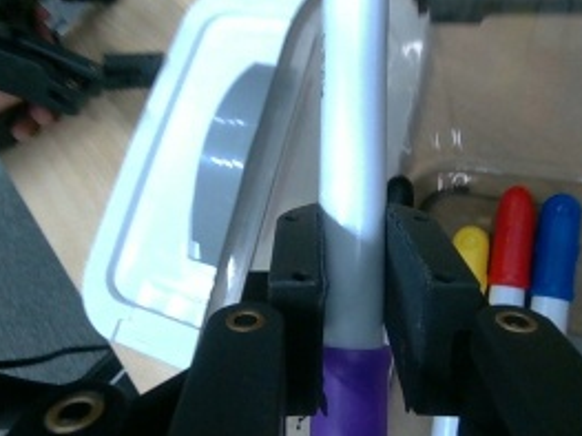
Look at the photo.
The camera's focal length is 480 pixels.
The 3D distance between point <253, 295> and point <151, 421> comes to 28 millimeters.
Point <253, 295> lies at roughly 87 millimeters from the camera.
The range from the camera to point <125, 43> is 359 millimeters.
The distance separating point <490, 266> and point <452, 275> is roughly 152 millimeters.
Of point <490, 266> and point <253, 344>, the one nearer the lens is point <253, 344>.
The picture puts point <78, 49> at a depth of 374 millimeters.
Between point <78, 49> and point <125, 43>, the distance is 43 millimeters.
